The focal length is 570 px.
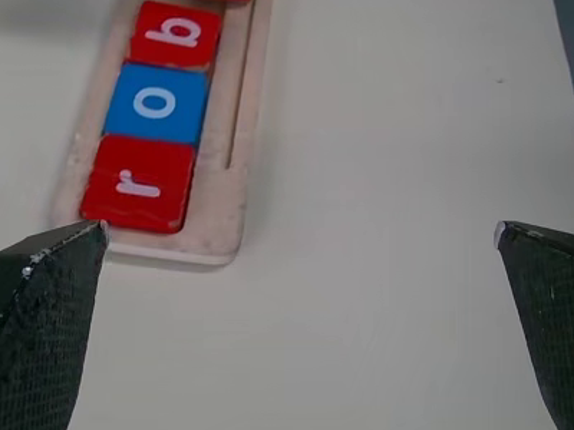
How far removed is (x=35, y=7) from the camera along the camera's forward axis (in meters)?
0.197

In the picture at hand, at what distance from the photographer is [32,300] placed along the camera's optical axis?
2.71 inches

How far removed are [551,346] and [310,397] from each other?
82mm

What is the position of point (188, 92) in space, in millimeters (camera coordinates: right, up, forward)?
(-33, 42, 189)

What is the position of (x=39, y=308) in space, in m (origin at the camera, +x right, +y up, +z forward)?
(-0.032, -0.012, 0.071)

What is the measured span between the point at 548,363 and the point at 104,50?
0.167 meters

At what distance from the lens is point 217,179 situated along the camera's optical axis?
0.179m

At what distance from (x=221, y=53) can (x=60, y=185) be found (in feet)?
0.247

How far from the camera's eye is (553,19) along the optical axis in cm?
24.7

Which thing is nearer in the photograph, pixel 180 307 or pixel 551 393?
pixel 551 393

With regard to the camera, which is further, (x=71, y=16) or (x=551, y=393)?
(x=71, y=16)

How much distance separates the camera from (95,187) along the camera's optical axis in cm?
16.7

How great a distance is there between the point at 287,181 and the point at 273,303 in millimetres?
42

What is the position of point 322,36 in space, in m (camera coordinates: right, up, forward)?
(0.014, 0.070, 0.220)

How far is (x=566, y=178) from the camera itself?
0.207 metres

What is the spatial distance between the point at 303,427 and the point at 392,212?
74 millimetres

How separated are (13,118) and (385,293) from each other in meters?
0.129

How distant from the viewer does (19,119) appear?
175mm

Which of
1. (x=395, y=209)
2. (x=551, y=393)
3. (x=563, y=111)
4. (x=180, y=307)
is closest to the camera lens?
(x=551, y=393)

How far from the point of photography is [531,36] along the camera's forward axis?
0.240m

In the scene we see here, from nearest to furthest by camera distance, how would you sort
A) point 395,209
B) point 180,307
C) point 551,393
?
point 551,393 → point 180,307 → point 395,209

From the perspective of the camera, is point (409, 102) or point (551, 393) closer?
point (551, 393)

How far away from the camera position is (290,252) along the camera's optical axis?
176 millimetres
